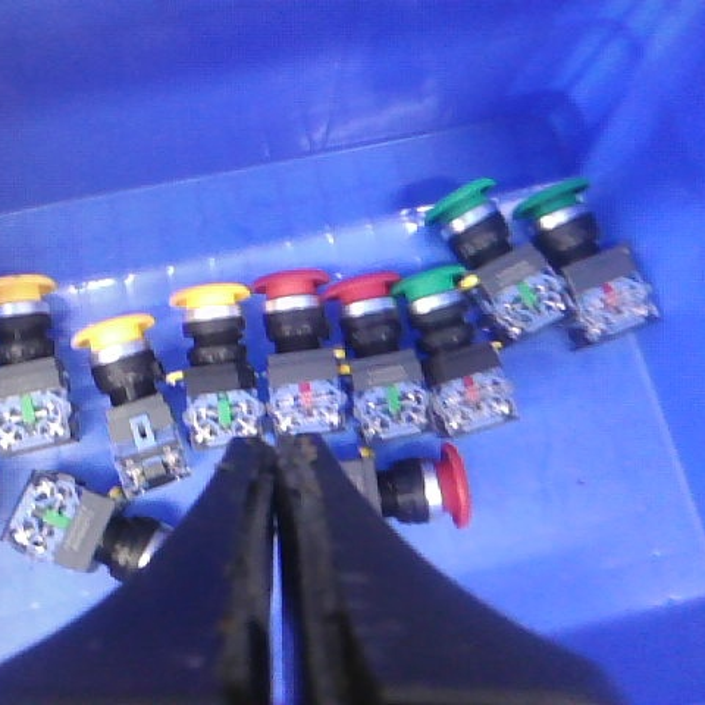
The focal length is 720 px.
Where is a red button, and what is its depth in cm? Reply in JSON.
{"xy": [291, 282], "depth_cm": 33.3}
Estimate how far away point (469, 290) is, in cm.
34.5
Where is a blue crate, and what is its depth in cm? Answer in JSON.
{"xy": [134, 150], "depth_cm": 34.2}
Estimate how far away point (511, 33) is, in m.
0.318
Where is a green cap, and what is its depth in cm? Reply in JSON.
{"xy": [566, 191], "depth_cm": 34.4}
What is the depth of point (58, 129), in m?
0.314
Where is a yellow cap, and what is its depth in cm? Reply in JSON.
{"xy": [16, 287], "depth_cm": 32.3}
